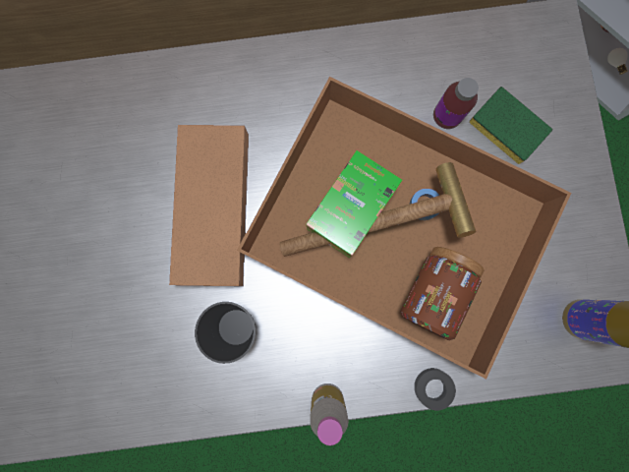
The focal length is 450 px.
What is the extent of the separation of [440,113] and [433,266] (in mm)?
252

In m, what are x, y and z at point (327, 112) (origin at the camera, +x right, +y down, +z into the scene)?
(0.022, -0.207, 0.761)

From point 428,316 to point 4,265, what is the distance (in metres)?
0.679

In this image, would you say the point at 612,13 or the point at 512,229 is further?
the point at 612,13

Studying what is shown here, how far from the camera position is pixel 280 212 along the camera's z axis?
29.21 inches

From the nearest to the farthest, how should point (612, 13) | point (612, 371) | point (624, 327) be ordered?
1. point (624, 327)
2. point (612, 371)
3. point (612, 13)

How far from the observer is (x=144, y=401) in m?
0.712

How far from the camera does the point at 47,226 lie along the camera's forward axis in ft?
2.451

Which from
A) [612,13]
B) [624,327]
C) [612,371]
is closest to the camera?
[624,327]

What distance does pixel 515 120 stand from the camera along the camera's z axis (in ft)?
2.402

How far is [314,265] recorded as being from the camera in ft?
2.399

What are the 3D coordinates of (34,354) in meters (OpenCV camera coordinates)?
(-0.446, 0.189, 0.723)

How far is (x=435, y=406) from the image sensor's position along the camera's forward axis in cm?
68.8

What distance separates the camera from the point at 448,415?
1441 millimetres

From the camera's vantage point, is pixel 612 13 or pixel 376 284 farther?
pixel 612 13

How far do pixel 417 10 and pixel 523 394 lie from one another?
0.766 metres

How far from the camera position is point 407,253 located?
73.2 centimetres

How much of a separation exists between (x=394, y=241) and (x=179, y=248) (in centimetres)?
34.0

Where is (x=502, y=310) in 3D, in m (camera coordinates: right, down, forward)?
(0.286, 0.113, 0.688)

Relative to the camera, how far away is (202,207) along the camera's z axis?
0.702m

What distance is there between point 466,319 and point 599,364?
21.7cm

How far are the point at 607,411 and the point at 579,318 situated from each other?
1.031 metres
